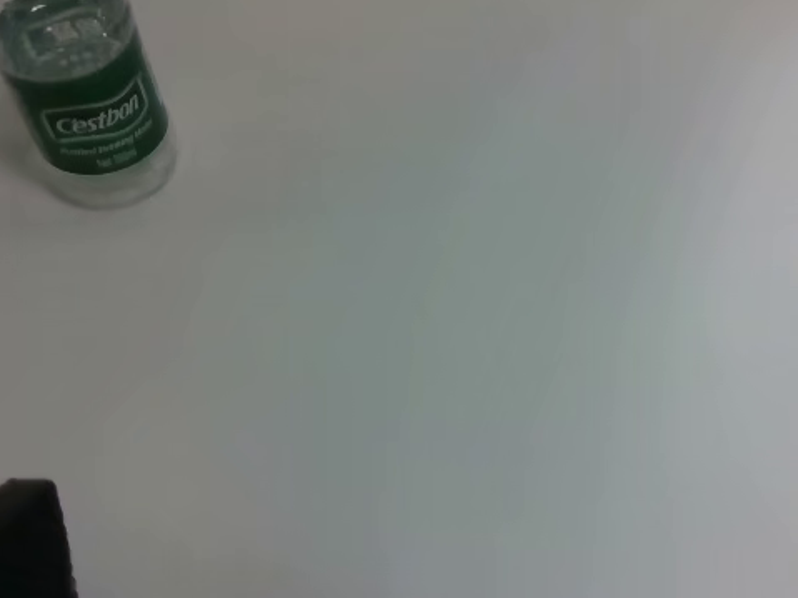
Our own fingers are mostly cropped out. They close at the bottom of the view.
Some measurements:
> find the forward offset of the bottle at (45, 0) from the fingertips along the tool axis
Around 25.3 centimetres forward.
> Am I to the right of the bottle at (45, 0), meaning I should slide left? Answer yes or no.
yes
